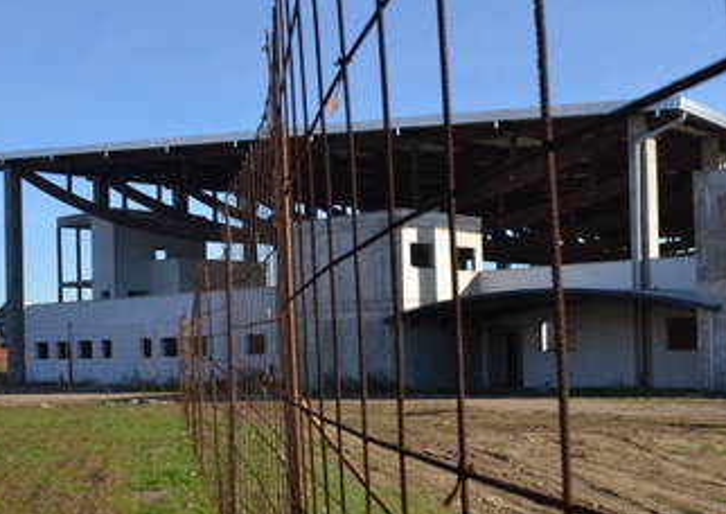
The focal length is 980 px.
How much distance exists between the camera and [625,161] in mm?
31894

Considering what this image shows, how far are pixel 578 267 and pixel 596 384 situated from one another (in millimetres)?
3775

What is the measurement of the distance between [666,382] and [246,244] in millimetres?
25028

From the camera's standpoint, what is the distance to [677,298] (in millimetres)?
26547

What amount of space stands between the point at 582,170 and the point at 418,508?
25.2m

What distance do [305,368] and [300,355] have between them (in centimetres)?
36

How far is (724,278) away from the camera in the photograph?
26.0 m

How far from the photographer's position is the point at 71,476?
1332cm

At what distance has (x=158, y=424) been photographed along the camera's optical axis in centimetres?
2139

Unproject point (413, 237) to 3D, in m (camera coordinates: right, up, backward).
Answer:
(1.59, 0.58, -30.49)

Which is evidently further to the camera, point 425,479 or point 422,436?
point 422,436

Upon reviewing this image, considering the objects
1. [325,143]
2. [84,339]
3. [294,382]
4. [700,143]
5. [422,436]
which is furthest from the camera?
[84,339]

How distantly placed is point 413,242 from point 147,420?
37.2 ft

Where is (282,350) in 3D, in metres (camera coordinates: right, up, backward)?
(-0.34, -0.40, -4.19)

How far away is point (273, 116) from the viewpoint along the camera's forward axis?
172 inches

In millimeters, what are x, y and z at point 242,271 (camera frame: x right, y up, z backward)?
(-906, -116, -7453)

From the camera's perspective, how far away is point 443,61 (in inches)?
77.5

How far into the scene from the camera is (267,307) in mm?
7604

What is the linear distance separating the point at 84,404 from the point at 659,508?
22751 mm

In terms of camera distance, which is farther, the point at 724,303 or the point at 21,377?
the point at 21,377

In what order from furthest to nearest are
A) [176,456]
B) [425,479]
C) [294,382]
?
[176,456]
[425,479]
[294,382]

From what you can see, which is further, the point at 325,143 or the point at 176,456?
the point at 176,456

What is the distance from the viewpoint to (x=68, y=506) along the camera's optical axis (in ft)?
35.7
